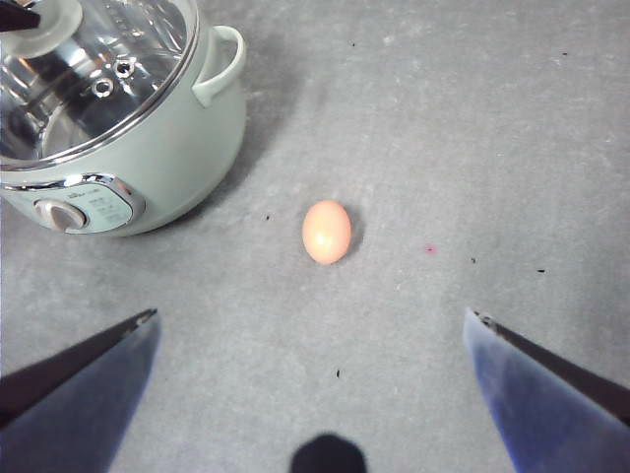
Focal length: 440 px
- how far is the egg in front of gripper along the direction its pointing
Roughly is fine.
- Approximately 235 mm.
- Is the gripper more to the left than the pot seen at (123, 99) is? (yes/no)
- No.
- Estimate the distance between the fingertips and the lid. Roughly is fine.
- Approximately 429 mm.
- Which one, up or down in the camera frame, makes the tool point straight at the pot?
- Up.
- what's the forward distance to the pot from the fingertips along the tool axis
Roughly is fine.
- Approximately 359 mm.
- How far laterally do the gripper fingers have to travel to be aligned with the egg? Roughly is fine.
- 4 mm to the right.
